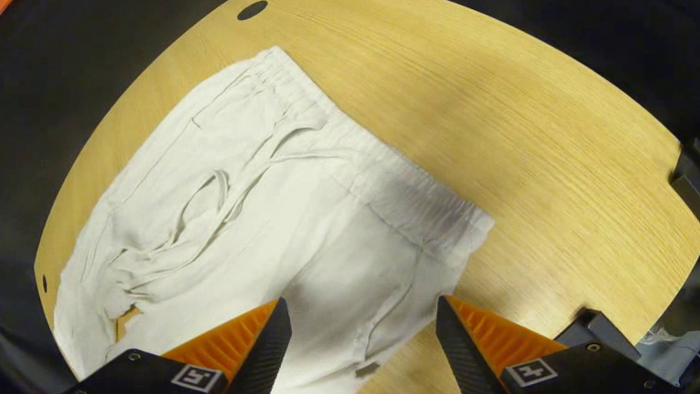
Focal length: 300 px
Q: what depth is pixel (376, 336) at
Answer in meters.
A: 0.152 m
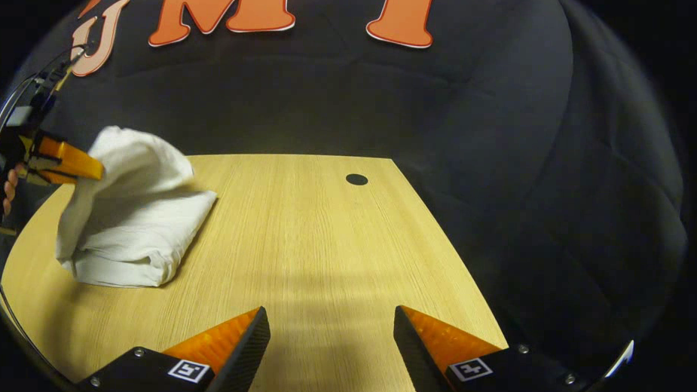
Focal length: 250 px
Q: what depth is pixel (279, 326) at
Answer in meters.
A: 0.245 m
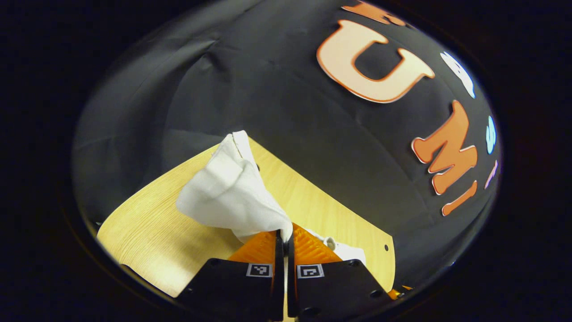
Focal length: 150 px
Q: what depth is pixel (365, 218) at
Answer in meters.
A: 0.618 m
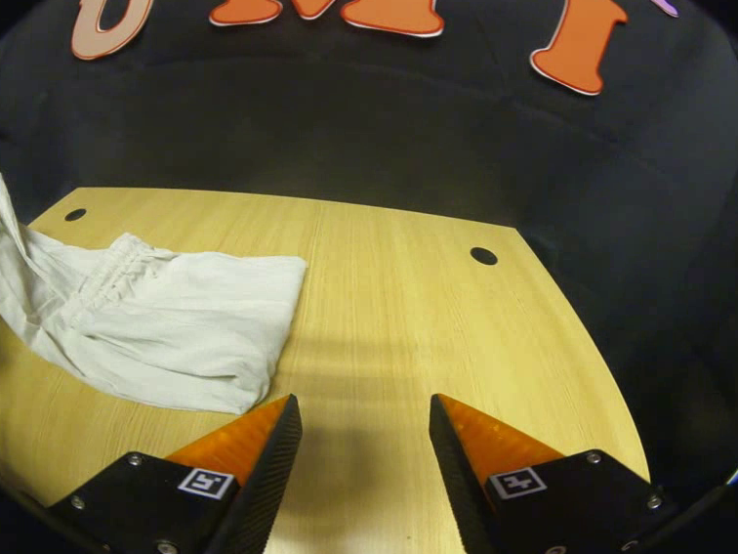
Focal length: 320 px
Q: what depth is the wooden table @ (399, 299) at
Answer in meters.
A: 0.428 m
